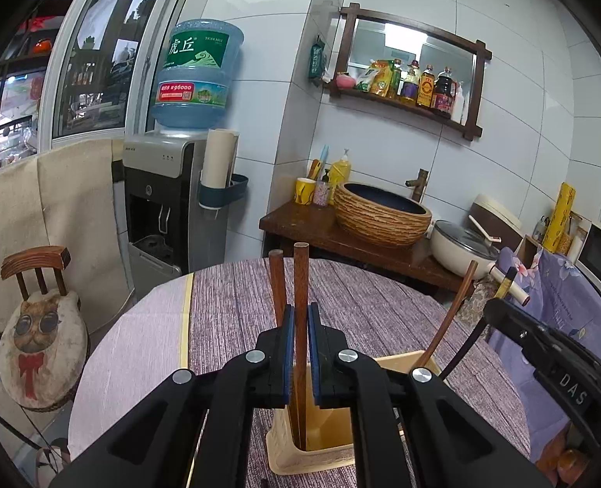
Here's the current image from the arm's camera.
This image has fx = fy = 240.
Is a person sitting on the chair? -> No, nobody is sitting there.
Measured from the camera, is the point at 228,334 farther than the pot at 462,248? -> No.
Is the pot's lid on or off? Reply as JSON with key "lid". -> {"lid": "on"}
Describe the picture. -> A gripper reaches over a cloth-covered round table towards a light-coloured container holding brown sticks, with a water dispenser, a chair, a woven basin and a mirror with bottles on its shelf in the tiled room behind.
Which of the woven basin at 381,217 and the brown wooden chopstick at 300,275 is at the greater distance from the camera? -> The woven basin.
